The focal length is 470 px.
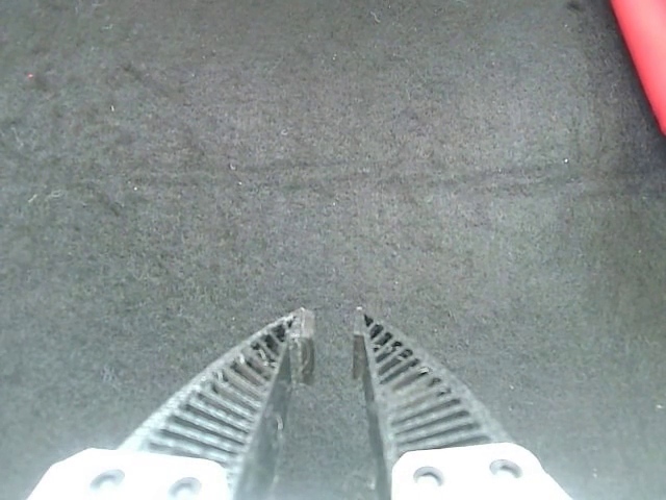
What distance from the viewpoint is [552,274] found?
6.33 inches

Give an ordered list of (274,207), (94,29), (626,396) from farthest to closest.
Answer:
(94,29) → (274,207) → (626,396)

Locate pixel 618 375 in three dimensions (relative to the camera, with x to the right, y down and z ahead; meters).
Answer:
(0.090, 0.041, 0.148)

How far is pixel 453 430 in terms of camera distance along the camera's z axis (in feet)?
0.282

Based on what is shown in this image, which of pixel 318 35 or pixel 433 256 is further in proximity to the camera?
pixel 318 35

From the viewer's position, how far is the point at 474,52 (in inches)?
7.77

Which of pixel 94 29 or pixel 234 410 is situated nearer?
pixel 234 410

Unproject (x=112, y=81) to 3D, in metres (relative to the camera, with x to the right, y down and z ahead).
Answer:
(-0.093, -0.070, 0.205)

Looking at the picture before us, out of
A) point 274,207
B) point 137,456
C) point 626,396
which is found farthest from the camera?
point 274,207

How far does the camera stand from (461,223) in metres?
0.170

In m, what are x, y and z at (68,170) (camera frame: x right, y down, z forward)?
(-0.104, -0.029, 0.190)

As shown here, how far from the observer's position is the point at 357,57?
201mm

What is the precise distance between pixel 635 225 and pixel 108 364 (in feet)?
0.614

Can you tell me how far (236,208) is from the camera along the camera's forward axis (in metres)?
0.178

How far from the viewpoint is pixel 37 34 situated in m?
0.218

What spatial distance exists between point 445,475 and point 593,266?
0.116m

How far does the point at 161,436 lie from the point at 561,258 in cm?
13.8

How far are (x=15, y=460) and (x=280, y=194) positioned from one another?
124mm

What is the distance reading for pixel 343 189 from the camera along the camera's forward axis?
0.585 feet

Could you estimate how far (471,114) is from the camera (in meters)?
0.187

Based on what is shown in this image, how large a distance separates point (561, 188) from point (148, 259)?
15.3 cm

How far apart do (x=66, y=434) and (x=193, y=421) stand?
0.303ft
